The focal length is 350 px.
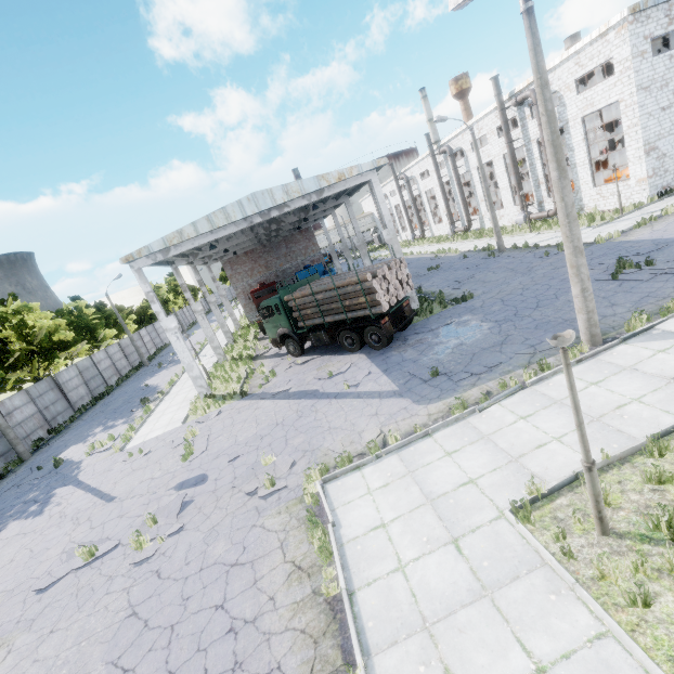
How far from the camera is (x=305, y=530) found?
7557 millimetres

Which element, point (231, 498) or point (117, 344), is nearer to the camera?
point (231, 498)

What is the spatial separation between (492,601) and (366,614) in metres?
1.90

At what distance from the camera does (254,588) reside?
263 inches

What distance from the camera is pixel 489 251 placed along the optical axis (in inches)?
1092

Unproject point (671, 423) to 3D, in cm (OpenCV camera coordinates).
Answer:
(621, 159, 638)

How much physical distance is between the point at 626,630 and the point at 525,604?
1.10 m

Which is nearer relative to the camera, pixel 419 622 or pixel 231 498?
pixel 419 622

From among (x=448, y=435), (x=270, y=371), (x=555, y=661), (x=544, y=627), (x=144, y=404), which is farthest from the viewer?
(x=144, y=404)

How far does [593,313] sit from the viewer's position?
31.4 feet

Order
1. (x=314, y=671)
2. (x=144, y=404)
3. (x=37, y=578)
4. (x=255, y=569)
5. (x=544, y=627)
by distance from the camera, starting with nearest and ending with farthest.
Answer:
(x=544, y=627)
(x=314, y=671)
(x=255, y=569)
(x=37, y=578)
(x=144, y=404)

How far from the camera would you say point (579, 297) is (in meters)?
9.59

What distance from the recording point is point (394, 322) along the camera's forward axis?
16515 mm

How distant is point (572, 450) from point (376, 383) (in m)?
7.02

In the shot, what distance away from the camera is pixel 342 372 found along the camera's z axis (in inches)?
604

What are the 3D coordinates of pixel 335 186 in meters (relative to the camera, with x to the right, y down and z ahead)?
(-0.07, -7.91, 18.20)

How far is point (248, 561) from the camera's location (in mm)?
7342

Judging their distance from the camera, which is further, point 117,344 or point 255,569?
point 117,344

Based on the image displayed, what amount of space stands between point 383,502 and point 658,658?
4.44 metres

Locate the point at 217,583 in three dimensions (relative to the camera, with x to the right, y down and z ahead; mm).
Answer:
(-2434, 5018, 7127)

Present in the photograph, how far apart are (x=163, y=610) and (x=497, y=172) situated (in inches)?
1622

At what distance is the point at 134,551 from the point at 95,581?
93 centimetres

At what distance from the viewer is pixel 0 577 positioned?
410 inches
